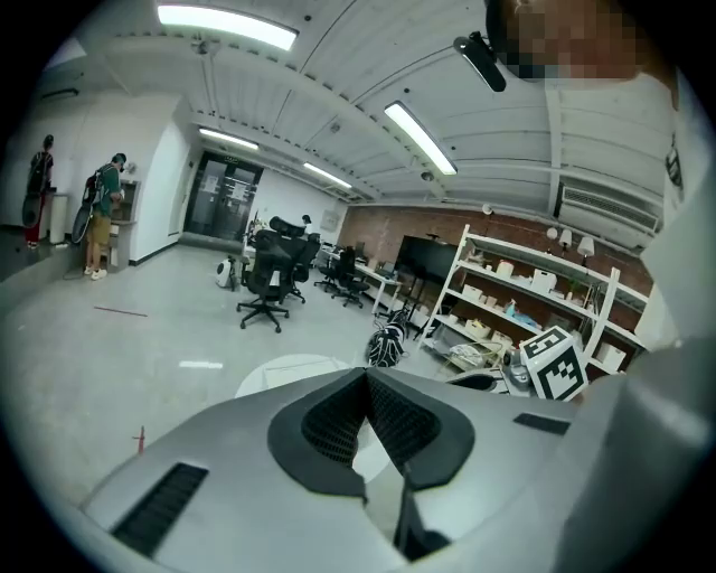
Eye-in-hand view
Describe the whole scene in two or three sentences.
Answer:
A wide fisheye view shows a bright office or workshop with a shiny pale floor, with the dark jaws of a gripper in the foreground. Black office chairs and desks stand in the middle, and white shelves full of assorted items line a brick wall on the right. On the left, a person in a green top and tan shorts stands near a white wall.
Could you estimate how far the table at (281, 370) is from the camera (meters)?
Answer:
0.44
In terms of distance to the camera, which is greater: the spot at (241, 307) or the spot at (333, 364)?
Answer:
spot at (241, 307)
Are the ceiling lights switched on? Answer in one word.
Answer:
Yes
In terms of distance from the camera, does the spot at (463, 244) exceed the spot at (257, 356)? True or false?
Answer:
True
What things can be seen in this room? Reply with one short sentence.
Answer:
There are office chairs, desks, white shelves, a large dark screen, a cube with black-and-white markers, ceiling lights and people.
